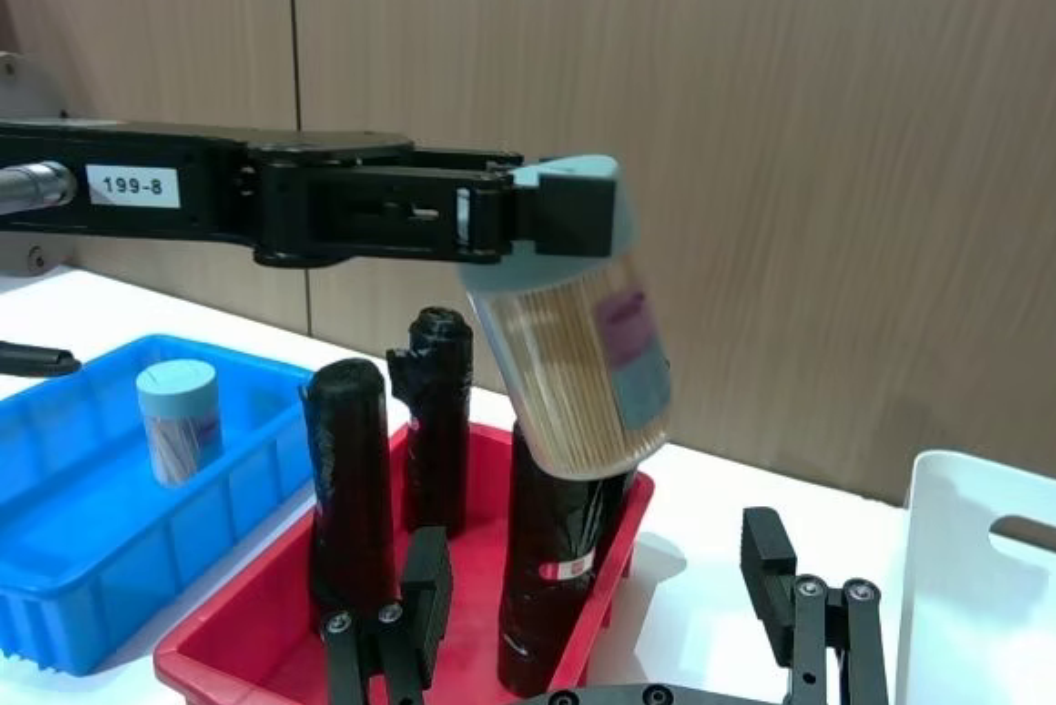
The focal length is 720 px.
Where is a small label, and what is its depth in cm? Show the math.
Location: (115, 184)
Endpoints: (87, 184), (178, 188)
Size in the image = sqrt((178 - 87)^2 + (188 - 184)^2) = 91 px
True size ≈ 2.2 cm
Distance from the camera = focal length * true size / size in the image = 720 * 2.2 / 91 = 17.4 cm
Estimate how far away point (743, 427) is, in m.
0.621
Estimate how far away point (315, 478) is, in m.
0.372
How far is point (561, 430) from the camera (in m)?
0.199
